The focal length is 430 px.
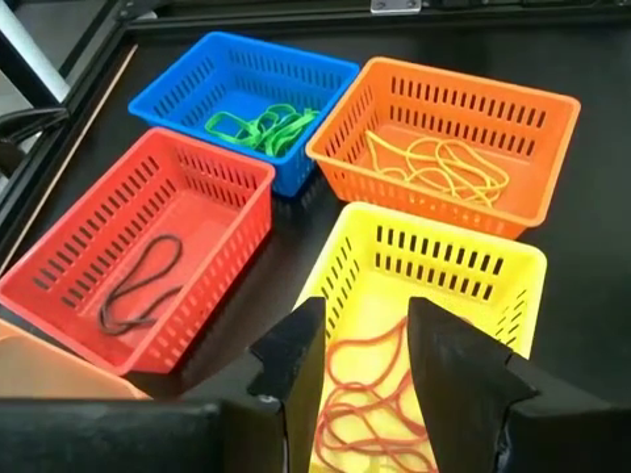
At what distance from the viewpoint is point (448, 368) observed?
3.02 inches

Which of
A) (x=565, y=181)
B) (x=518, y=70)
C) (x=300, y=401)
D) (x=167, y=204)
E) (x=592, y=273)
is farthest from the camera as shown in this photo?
(x=518, y=70)

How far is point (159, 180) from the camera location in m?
0.334

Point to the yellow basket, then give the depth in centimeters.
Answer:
(434, 284), 26.8 centimeters

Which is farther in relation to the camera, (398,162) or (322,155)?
(398,162)

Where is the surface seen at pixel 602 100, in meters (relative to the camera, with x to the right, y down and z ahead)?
(0.238, -0.113, 0.341)

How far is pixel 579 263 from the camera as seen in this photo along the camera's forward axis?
270 millimetres

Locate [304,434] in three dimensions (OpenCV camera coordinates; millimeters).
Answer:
(-2, 35, 74)

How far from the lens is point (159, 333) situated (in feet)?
0.762

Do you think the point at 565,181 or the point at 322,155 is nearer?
the point at 322,155

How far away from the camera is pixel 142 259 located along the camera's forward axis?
1.054ft

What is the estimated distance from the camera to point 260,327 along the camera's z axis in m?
0.282

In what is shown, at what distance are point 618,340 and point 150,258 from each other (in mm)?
314

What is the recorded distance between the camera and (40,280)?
0.277m

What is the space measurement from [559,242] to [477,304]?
0.077 m

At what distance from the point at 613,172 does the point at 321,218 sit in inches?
8.57

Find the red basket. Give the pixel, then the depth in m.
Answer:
[132, 256], 0.324 m

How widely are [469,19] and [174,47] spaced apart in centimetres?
31.9

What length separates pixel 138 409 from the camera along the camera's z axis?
0.113 feet
